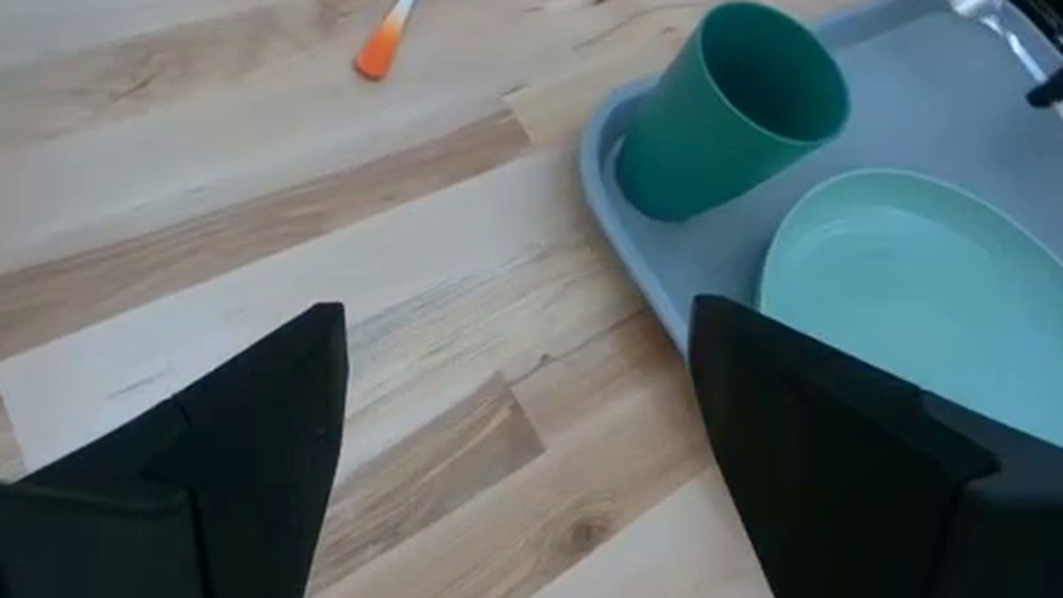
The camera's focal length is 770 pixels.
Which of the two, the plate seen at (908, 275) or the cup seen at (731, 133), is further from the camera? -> the plate
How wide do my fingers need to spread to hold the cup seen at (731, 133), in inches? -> ~2.6 inches
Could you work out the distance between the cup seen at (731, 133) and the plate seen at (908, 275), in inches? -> ~7.7 inches
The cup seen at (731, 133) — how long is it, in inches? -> ~4.5 inches
